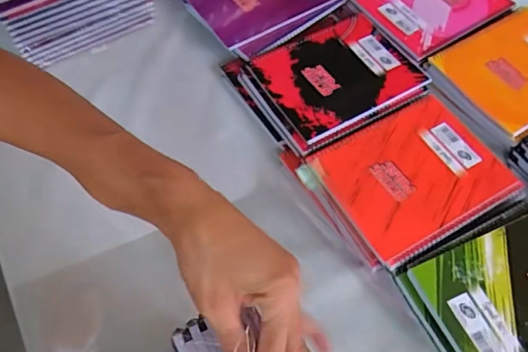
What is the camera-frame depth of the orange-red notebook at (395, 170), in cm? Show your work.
Edge pixels: (332, 223), (476, 136)
Physical size across the line of sight ≈ 19.7 cm
Size in pixels = sqrt((476 - 332)^2 + (223 - 136)^2) = 168 px
Focal length ≈ 460 px
Depth = focal length * physical size / size in pixels = 460 * 19.7 / 168 = 53.9 cm
